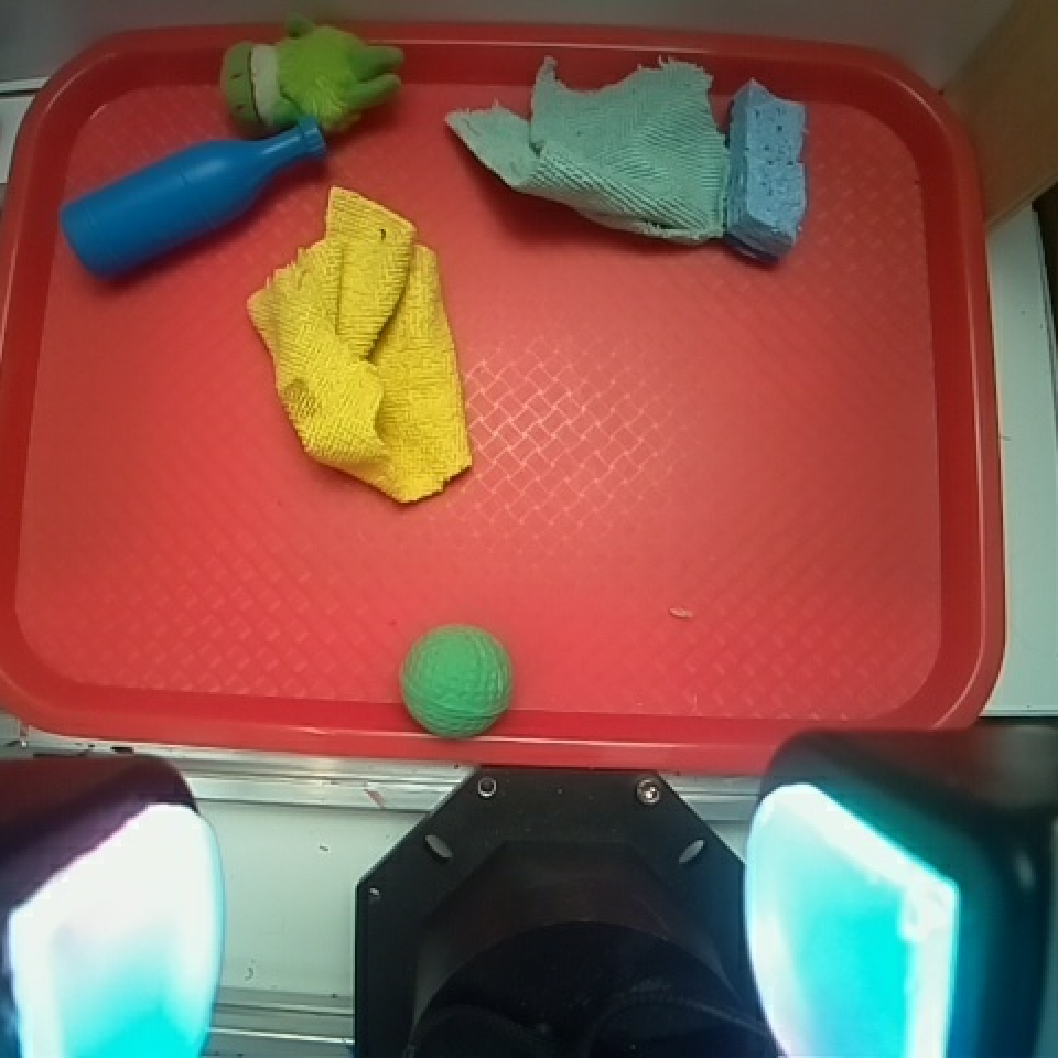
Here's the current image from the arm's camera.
(1) From end to end, how long is the blue bottle?
Solution: 113 millimetres
(2) How far does the red tray at (713, 508) sit from the blue sponge at (768, 170)?
Solution: 137 millimetres
(3) How far from the green ball at (455, 677) is the pale blue-grey rag at (611, 148)?
Solution: 215 millimetres
